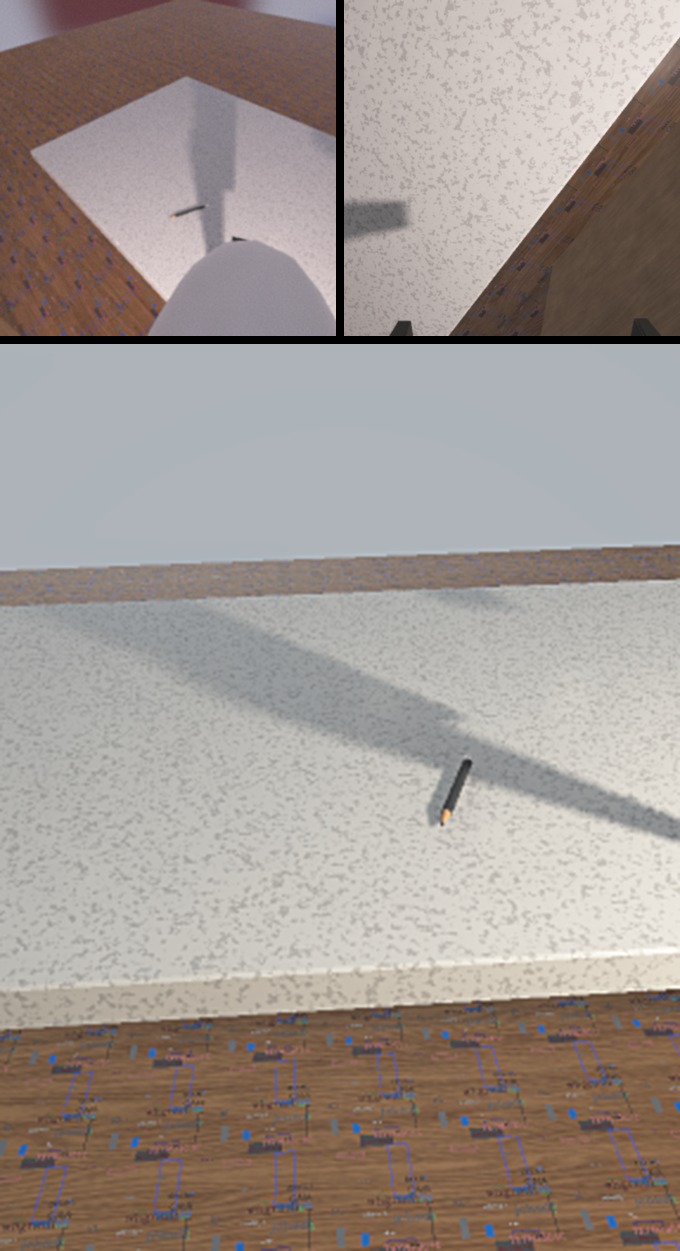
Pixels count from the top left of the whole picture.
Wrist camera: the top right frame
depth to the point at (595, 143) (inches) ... 8.4
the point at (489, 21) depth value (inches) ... 7.9
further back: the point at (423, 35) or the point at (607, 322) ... point at (607, 322)
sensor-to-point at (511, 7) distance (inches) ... 7.7
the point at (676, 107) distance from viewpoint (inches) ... 41.8
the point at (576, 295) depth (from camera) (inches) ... 39.0
